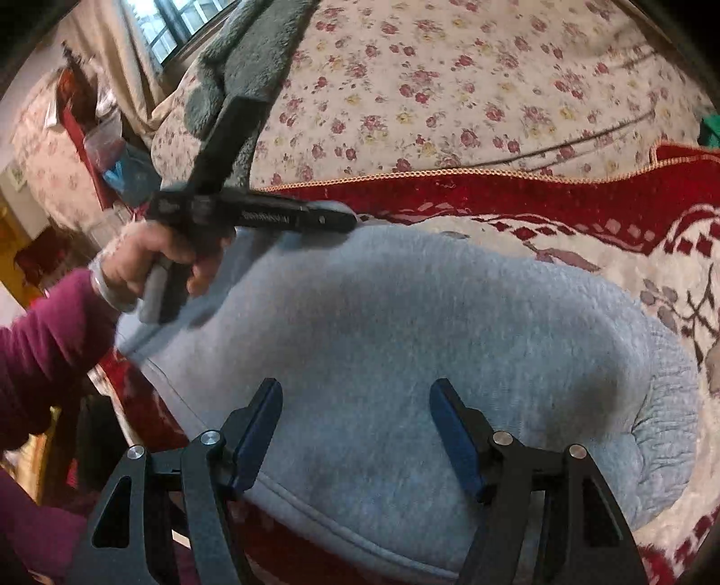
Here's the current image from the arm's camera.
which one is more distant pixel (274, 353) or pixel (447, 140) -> Pixel (447, 140)
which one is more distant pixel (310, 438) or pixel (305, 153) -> Pixel (305, 153)
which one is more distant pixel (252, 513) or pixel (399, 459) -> Pixel (252, 513)
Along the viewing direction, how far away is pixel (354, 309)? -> ~166 millimetres
